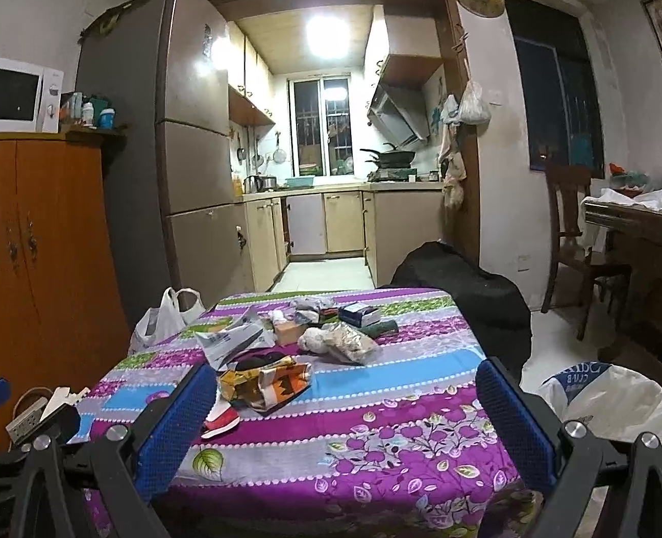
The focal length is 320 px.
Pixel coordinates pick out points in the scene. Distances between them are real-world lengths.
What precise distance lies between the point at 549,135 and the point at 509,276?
3.206 feet

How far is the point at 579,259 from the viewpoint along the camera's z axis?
140.2 centimetres

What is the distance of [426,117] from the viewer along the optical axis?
231.0cm

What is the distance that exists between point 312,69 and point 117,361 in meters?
3.625

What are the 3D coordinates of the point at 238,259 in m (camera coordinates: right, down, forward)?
(-0.503, -0.055, 1.641)

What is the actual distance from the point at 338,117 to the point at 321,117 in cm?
21.1

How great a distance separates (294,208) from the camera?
11.355 ft

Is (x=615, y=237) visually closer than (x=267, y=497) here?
No

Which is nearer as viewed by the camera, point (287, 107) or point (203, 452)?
point (203, 452)

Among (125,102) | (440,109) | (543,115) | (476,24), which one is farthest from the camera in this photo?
(440,109)

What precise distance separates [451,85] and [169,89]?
5.163 feet

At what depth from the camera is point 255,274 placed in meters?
2.136

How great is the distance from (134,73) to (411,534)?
1548 mm

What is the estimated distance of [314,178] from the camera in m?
3.743

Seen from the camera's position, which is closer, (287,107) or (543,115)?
(543,115)

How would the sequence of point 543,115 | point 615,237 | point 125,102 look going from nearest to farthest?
point 615,237, point 125,102, point 543,115

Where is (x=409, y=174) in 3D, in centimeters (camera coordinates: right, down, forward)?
(61.6, -75.6, 236.5)

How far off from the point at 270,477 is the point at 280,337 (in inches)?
11.49

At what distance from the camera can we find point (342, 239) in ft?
11.556

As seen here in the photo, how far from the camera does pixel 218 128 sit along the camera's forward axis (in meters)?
1.389

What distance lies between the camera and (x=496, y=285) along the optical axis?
1420 mm

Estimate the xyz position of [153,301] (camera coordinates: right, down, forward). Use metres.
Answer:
(-0.691, 0.120, 1.069)

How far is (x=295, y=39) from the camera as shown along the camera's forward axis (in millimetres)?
2412
